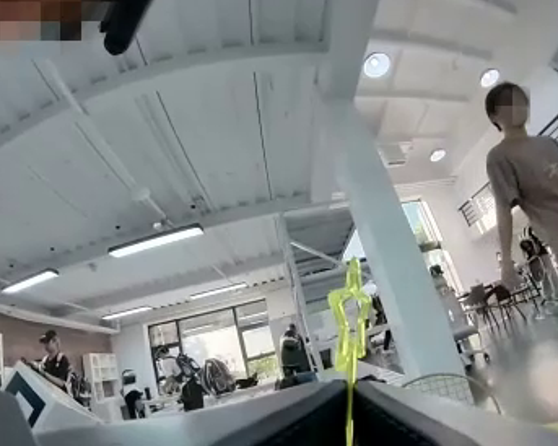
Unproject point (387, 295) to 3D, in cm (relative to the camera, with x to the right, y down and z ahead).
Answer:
(55.0, 37.0, 113.5)

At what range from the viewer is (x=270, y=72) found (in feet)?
5.819

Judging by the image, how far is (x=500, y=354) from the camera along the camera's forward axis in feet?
5.138

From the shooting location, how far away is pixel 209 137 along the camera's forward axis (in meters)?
2.219

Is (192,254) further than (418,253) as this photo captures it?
Yes

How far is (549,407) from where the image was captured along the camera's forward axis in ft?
1.773

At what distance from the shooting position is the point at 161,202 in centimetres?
281.9

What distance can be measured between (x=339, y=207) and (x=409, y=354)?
1042 mm

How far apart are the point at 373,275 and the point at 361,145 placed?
85.0 centimetres

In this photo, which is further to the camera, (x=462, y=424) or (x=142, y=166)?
(x=142, y=166)

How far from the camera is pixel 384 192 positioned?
134.2 centimetres

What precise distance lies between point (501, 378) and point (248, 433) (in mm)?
2288

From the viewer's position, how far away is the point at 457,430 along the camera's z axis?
49mm

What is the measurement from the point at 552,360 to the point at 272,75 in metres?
3.087

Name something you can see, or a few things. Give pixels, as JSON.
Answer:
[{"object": "star stick", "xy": [348, 337]}]

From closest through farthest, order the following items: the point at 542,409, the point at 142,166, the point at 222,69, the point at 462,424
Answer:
the point at 462,424, the point at 542,409, the point at 222,69, the point at 142,166

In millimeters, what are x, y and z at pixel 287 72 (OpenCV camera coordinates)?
(11, -1133, 1785)

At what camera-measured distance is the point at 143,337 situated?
5.233 metres
